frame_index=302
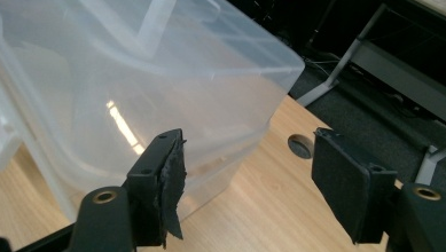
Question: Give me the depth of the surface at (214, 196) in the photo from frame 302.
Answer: 1.0 ft.

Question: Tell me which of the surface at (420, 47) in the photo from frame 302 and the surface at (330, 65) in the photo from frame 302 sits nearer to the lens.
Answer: The surface at (420, 47) in the photo from frame 302.

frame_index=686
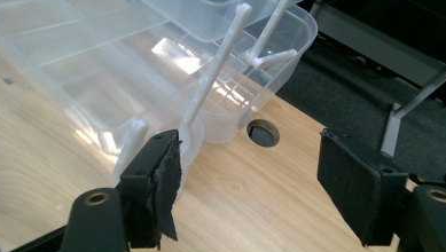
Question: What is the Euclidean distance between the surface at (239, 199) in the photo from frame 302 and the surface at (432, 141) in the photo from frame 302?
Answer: 6.0 ft.

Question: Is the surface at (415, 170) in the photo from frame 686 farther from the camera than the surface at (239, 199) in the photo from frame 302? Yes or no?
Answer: Yes.

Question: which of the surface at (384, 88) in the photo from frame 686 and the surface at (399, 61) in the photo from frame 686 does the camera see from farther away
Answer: The surface at (384, 88) in the photo from frame 686.

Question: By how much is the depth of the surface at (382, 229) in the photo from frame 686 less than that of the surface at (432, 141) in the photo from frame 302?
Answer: 4.9 ft.

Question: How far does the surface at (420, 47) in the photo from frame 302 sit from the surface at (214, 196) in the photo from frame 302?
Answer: 5.5 ft.

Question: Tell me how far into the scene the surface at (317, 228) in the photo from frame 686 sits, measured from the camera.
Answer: 0.9 ft.

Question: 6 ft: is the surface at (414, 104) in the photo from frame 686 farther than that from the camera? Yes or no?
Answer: No.

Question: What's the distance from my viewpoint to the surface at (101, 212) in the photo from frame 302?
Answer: 0.2 ft.

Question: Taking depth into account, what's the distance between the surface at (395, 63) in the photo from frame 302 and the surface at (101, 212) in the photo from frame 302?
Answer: 5.5 ft.

